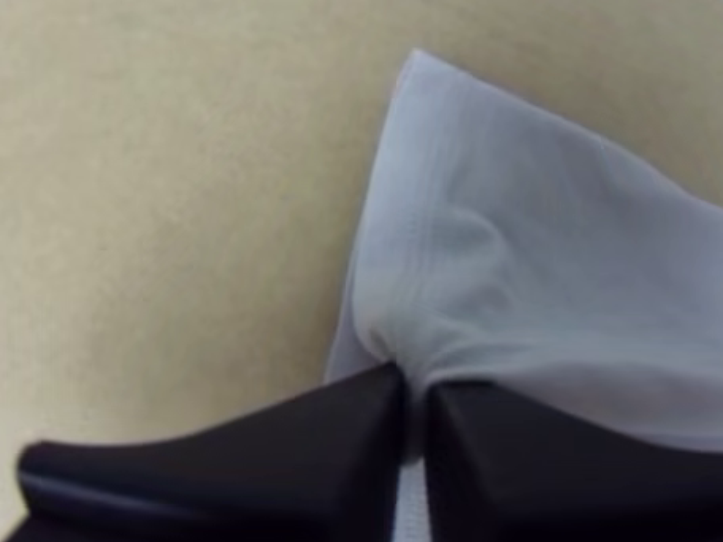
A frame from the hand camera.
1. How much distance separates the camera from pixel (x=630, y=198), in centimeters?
16.5 cm.
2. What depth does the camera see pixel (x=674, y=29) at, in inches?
9.0 in.
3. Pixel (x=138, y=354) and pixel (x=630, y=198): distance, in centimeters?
15.5 cm.
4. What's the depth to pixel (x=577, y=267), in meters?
0.154 m.
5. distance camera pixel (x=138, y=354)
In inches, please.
4.9 in.
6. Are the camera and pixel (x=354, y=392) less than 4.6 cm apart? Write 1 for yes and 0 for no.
0
